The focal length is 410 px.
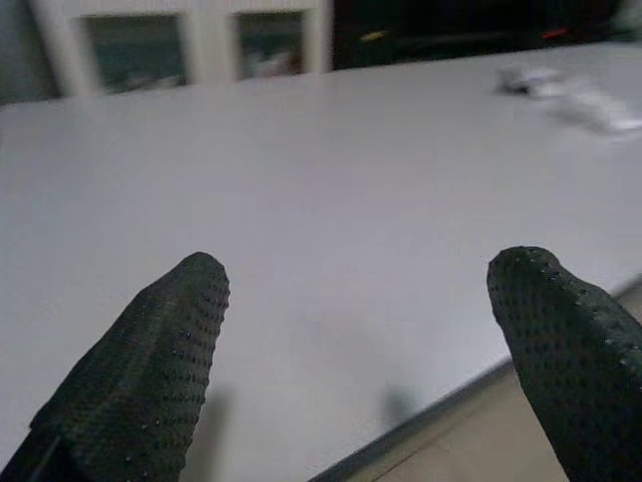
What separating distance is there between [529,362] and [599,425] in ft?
0.064

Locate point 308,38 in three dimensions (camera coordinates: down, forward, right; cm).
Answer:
(-55.4, 112.2, -4.8)

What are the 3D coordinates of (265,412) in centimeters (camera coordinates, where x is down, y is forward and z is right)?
(6.8, 16.0, -2.4)

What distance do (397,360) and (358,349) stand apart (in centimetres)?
1.8

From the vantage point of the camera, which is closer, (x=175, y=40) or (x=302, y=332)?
(x=302, y=332)

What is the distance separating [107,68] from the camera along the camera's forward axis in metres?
0.916

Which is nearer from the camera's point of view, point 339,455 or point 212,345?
point 212,345

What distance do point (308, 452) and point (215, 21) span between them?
3.444 ft

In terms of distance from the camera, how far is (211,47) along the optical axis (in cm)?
98.8

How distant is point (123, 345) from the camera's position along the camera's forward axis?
0.063m

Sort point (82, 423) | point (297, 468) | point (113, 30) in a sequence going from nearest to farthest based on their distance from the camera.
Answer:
point (82, 423) → point (297, 468) → point (113, 30)

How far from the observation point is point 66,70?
0.864 metres

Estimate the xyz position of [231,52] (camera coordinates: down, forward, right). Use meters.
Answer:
(-0.468, 1.017, -0.237)

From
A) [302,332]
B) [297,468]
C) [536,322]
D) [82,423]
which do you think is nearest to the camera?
[82,423]

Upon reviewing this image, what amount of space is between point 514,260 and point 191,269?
0.236 feet

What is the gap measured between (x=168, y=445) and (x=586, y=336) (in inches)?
2.82

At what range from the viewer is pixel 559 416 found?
7.3 cm

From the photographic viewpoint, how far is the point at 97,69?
0.900 m

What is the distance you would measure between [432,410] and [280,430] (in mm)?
63

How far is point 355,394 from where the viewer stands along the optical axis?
0.552 ft

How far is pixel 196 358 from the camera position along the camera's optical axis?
79 mm

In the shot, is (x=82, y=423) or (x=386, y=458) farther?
(x=386, y=458)

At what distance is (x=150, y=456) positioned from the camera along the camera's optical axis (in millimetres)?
62
